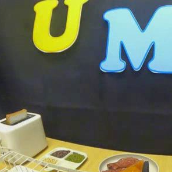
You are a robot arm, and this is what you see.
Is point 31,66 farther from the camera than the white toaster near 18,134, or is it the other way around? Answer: Point 31,66
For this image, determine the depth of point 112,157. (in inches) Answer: Approximately 25.5 in
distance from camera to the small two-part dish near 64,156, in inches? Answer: Approximately 27.2 in
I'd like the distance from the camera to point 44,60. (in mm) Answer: Approximately 899 mm
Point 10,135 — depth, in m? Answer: Approximately 0.616 m
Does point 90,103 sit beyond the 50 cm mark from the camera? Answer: Yes
